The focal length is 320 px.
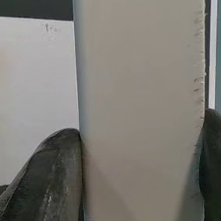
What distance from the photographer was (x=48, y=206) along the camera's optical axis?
6.4 cm

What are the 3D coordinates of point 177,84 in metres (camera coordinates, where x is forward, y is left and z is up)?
(0.088, -0.019, 0.007)

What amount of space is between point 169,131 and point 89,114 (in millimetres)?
23

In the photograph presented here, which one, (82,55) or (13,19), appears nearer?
(82,55)

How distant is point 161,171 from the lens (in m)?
0.09

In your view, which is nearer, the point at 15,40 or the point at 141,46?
the point at 141,46

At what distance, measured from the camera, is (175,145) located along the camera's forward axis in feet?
0.30

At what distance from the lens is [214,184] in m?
0.08

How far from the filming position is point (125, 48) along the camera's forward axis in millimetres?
88

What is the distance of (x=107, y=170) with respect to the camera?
9.2 centimetres

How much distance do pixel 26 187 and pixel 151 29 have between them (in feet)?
0.17

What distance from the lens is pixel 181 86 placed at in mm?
88

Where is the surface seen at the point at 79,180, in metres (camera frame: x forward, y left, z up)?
(0.091, 0.009, -0.020)

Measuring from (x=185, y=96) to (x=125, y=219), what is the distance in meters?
0.04

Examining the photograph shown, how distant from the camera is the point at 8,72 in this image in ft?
1.88

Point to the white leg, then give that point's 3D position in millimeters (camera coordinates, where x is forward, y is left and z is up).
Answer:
(137,103), at (89, -8, 2)
